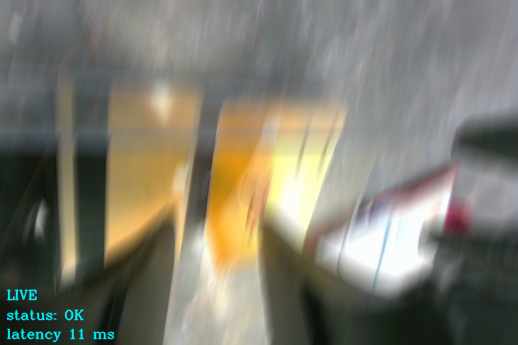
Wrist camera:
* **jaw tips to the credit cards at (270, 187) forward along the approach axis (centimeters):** 2.3
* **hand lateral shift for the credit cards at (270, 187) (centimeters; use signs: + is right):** +2.7
